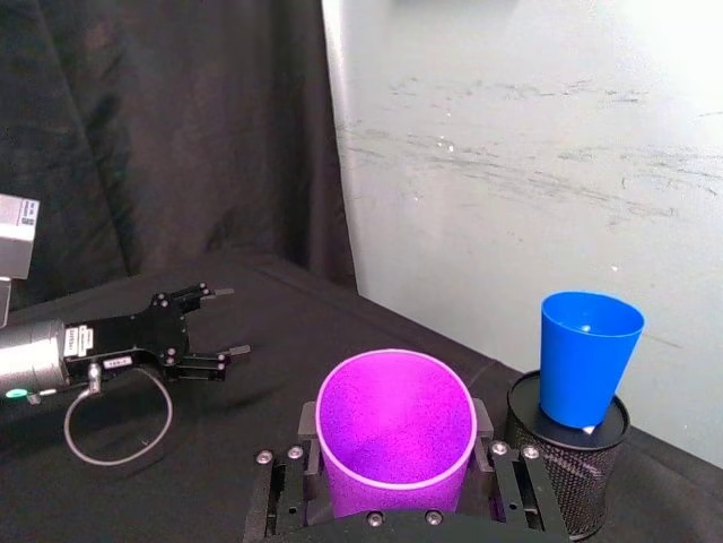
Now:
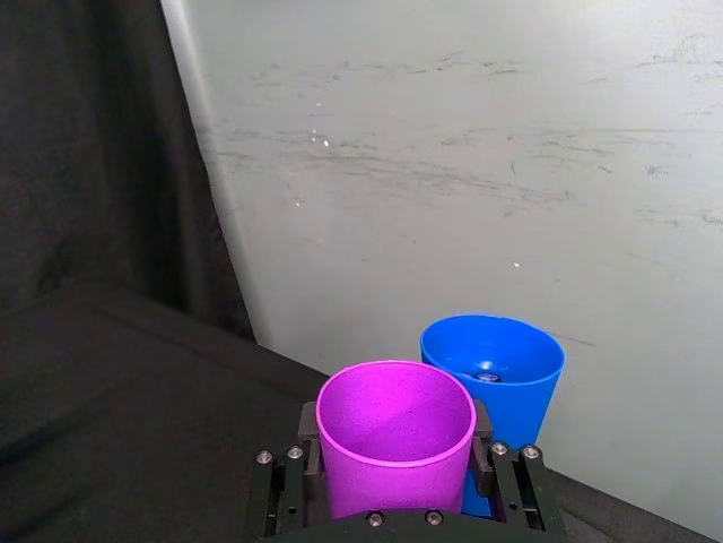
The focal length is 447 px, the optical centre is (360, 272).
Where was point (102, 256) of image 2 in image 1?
[253, 226]
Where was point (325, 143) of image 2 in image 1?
[451, 148]
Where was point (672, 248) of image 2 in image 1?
out of view
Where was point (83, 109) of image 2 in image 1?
[257, 107]
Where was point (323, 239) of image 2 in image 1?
[435, 230]
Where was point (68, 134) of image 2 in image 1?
[244, 126]
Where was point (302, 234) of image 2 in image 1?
[416, 225]
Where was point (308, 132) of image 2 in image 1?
[436, 138]
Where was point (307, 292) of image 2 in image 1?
[413, 276]
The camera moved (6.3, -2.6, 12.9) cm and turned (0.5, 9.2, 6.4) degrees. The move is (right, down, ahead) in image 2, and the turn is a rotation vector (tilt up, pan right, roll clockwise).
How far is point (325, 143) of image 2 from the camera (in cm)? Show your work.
In image 1: (451, 148)
Lens distortion: small
Without the rotation = (451, 148) rotated by (-0.5, -9.2, -6.4) degrees = (364, 149)
Parallax in x = 364 − 325 = 39 px
Pixels from centre = 364 − 360 = 4 px
Depth = (focal length × move right − pixels from centre × move ahead) / parallax = (447 × 6.3 − 4 × 12.9) / 39 = (2816.1 − 51.6) / 39 = 2764.5 / 39 = 70.9 cm
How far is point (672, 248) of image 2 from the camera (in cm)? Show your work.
In image 1: out of view, so can't triangulate
Depth ≈ 46.6 cm
